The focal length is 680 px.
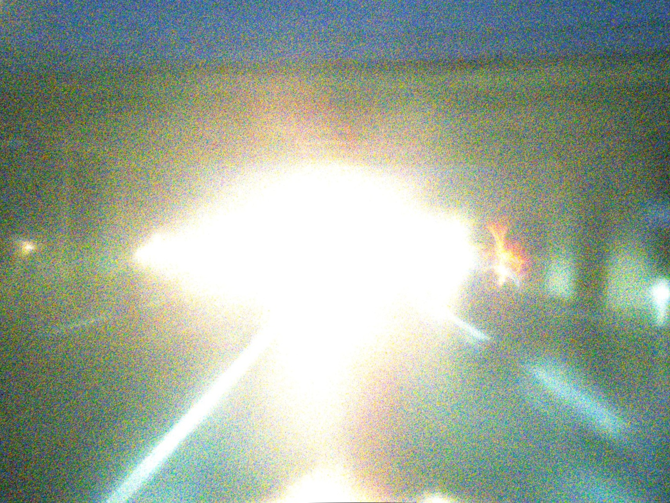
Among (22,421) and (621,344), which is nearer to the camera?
(22,421)

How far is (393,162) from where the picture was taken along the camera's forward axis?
3111 cm

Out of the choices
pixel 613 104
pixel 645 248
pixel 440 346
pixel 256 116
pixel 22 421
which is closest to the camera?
pixel 22 421

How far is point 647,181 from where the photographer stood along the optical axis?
51.7 ft

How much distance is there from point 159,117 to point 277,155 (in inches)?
301

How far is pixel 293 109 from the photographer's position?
21801mm

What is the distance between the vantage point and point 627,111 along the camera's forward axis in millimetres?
17796

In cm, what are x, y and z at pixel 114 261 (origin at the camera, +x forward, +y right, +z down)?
(3364, -1082, 46)

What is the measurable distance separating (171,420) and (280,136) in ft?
63.2

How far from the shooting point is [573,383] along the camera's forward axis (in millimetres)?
7727

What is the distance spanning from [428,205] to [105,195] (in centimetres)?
3078

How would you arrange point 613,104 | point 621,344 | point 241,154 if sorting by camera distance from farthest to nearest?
point 241,154
point 613,104
point 621,344

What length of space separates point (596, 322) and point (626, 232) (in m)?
2.20

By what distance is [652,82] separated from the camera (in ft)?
47.5

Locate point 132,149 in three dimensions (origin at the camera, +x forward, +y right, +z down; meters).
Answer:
(29.76, -8.79, -4.24)

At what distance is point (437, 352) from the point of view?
171 ft

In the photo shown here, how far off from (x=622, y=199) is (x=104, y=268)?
25234mm

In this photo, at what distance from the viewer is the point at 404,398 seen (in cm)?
717

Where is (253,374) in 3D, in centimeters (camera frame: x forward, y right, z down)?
(843, -101, 145)

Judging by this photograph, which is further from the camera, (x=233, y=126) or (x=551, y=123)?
(x=233, y=126)

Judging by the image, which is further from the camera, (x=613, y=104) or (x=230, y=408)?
(x=613, y=104)

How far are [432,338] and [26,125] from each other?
34.8 m

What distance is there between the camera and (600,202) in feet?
52.9
